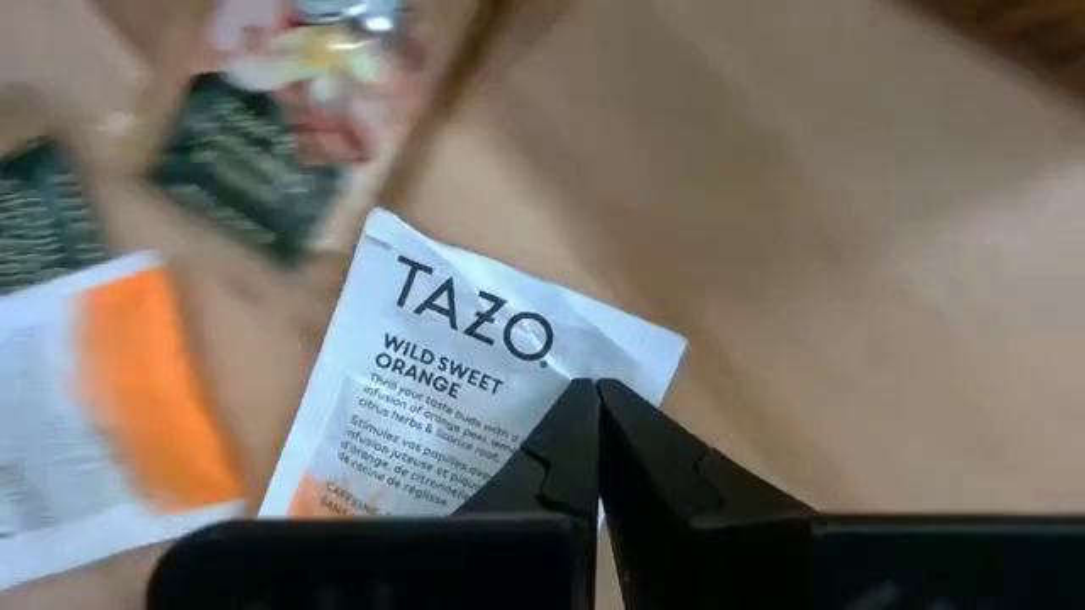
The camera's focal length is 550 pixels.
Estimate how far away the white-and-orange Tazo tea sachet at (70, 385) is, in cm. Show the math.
True size: about 5.6 cm
Edges: (37, 286), (125, 550)
Apparent size = sqrt((125 - 37)^2 + (550 - 286)^2) = 278 px
Depth = focal length * true size / apparent size = 550 * 5.6 / 278 = 11.1 cm
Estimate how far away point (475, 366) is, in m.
0.100
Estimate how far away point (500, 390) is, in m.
0.099
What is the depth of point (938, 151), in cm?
9.2
